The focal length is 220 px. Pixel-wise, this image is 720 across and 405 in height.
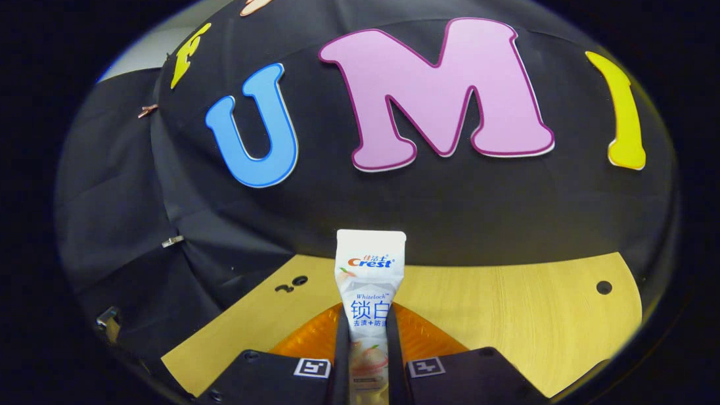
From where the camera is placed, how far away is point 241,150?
45.6 cm

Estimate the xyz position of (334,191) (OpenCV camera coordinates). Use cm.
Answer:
(-5.6, -2.7, 45.2)

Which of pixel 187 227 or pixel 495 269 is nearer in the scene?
pixel 495 269

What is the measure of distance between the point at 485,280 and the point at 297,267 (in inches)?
22.25

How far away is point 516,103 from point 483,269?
1.394ft

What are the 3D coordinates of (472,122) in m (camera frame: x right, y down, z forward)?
(0.173, -0.142, 0.272)

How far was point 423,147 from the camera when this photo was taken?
12.86 inches

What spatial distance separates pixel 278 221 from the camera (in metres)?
0.614

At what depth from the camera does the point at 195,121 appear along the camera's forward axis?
469 mm

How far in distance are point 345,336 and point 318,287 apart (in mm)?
477

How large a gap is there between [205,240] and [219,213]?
183mm

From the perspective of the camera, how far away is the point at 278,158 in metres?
0.432

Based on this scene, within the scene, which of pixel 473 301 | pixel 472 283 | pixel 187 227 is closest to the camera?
pixel 473 301

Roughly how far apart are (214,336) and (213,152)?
60.3 centimetres

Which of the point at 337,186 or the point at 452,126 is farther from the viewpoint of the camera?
the point at 337,186

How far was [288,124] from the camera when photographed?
0.379 meters

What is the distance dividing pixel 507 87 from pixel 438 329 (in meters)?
0.356

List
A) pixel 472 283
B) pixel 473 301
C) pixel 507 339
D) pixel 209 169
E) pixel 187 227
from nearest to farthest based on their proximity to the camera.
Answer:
pixel 507 339 < pixel 473 301 < pixel 472 283 < pixel 209 169 < pixel 187 227

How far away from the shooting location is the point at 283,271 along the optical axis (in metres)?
0.639

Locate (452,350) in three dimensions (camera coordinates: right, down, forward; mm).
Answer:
(43, 77, 67)

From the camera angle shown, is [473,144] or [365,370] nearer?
[365,370]

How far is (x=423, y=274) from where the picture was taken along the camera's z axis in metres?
0.495

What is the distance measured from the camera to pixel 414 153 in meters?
0.335
